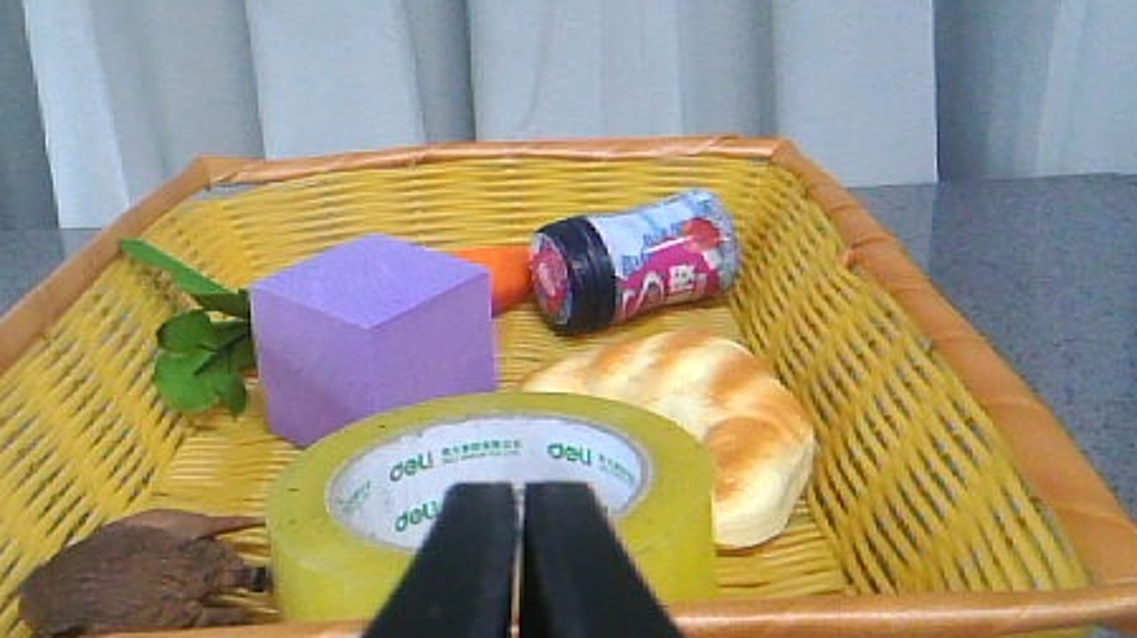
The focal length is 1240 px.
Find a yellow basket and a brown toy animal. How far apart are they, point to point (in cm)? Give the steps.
Yellow basket: pixel (958, 548), depth ≈ 29.5 cm
Brown toy animal: pixel (153, 570), depth ≈ 30.8 cm
Offset in the image plane ≈ 19.3 cm
Depth offset = 30.8 − 29.5 = 1.3 cm
Distance = √(offset in the image plane² + depth offset²) = √(19.3² + 1.3²) = 19.3 cm
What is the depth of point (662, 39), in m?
0.716
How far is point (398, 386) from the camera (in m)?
0.408
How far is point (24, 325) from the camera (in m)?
0.381
